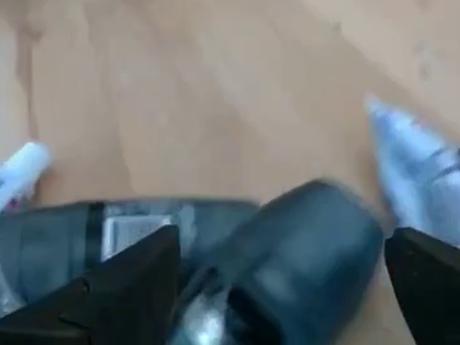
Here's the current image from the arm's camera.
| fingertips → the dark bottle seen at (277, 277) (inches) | 0.4 |
